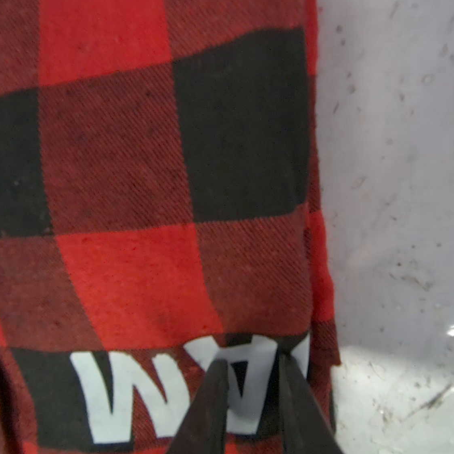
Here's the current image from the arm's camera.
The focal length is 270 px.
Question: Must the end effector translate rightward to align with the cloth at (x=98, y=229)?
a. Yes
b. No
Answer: b

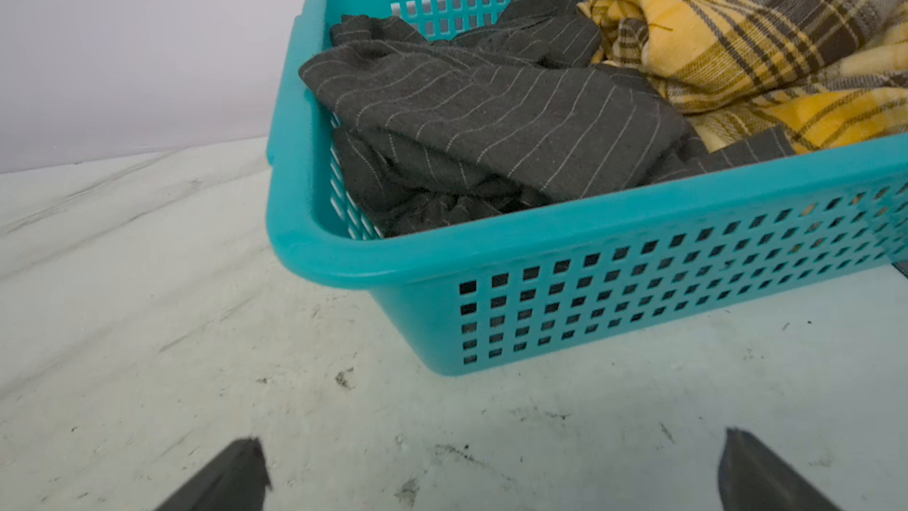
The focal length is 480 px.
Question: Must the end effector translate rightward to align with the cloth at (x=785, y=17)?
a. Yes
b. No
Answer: a

